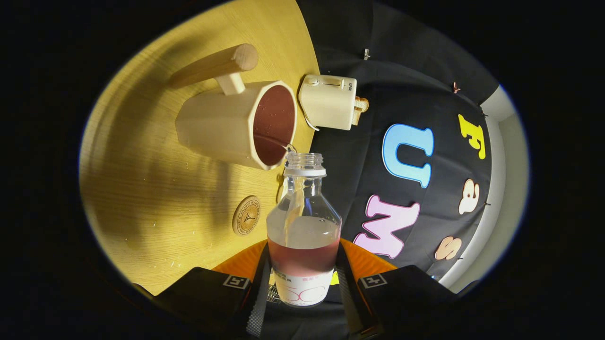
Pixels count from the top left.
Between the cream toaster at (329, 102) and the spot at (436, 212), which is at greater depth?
The spot at (436, 212).
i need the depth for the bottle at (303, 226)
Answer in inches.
Roughly 3.9 inches.
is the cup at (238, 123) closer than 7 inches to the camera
Yes.
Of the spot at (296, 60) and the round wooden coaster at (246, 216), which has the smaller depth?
The round wooden coaster at (246, 216).
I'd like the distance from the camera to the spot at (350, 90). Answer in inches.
Roughly 13.5 inches.
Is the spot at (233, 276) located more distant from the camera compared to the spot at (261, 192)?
No.
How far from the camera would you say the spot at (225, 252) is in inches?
Roughly 8.5 inches.
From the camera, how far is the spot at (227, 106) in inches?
Roughly 3.1 inches.
